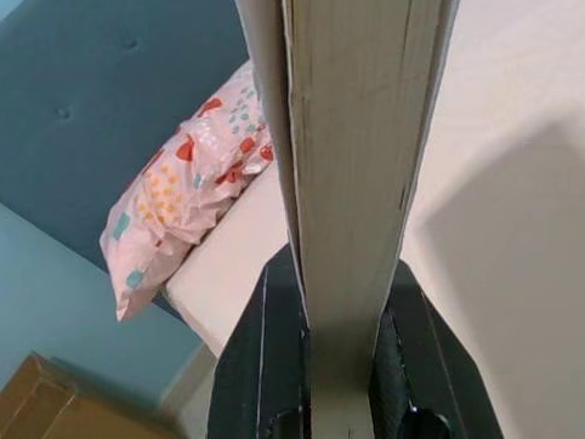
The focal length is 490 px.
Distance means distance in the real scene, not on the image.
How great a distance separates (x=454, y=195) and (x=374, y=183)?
0.350 meters

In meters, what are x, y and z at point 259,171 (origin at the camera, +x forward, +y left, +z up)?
(0.875, 0.059, 0.087)

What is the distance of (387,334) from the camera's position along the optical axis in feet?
0.244

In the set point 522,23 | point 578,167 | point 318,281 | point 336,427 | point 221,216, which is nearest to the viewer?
point 318,281

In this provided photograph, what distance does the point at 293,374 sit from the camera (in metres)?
0.066

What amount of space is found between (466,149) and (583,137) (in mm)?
103

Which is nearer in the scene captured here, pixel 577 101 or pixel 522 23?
pixel 577 101

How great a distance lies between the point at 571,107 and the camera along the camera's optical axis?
0.366 metres

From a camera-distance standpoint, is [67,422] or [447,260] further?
[67,422]

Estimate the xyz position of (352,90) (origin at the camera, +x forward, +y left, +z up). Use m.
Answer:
(0.057, -0.007, 0.015)

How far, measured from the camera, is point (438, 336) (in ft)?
0.237

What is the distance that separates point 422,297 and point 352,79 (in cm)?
3.8

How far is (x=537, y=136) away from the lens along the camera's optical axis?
0.370 metres

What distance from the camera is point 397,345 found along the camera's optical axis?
71 mm

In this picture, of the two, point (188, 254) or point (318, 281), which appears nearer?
point (318, 281)

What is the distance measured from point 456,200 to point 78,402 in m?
0.973

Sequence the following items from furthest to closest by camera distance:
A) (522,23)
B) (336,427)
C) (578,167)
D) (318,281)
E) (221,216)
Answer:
(221,216) → (522,23) → (578,167) → (336,427) → (318,281)

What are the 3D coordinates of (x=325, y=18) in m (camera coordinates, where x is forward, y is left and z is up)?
(0.054, -0.004, 0.023)

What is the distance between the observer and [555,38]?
0.452 metres

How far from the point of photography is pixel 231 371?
67 millimetres

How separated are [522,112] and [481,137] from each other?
1.49 inches

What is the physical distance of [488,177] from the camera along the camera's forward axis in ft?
1.235
